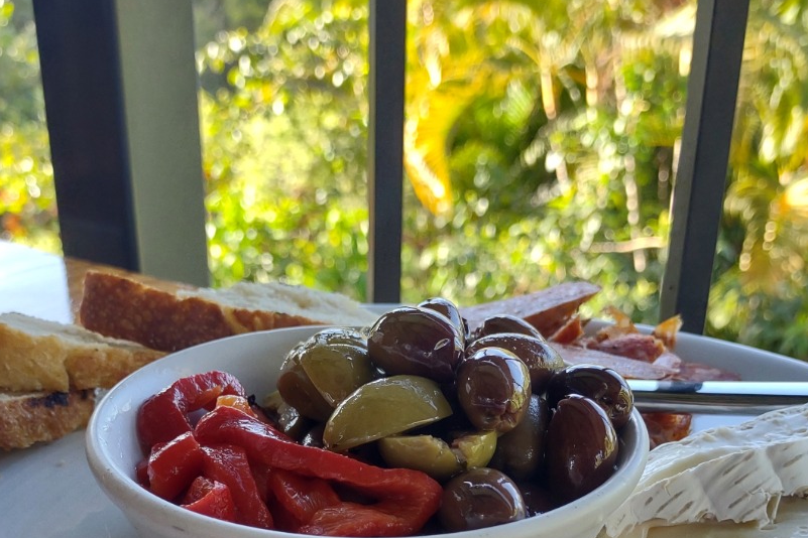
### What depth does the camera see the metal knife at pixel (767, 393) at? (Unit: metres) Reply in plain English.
From the viewpoint of this photo, the metal knife at pixel (767, 393) is 0.408m away.

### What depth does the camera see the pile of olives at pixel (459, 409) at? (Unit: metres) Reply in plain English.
From the viewpoint of this photo, the pile of olives at pixel (459, 409) is 0.340m away.

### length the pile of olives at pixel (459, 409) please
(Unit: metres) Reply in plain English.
Measured end to end, the pile of olives at pixel (459, 409) is approximately 0.081m.

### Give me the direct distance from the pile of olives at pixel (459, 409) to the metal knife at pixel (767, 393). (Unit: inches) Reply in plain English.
The real-world distance between the pile of olives at pixel (459, 409) and the metal knife at pixel (767, 393) is approximately 4.4in.

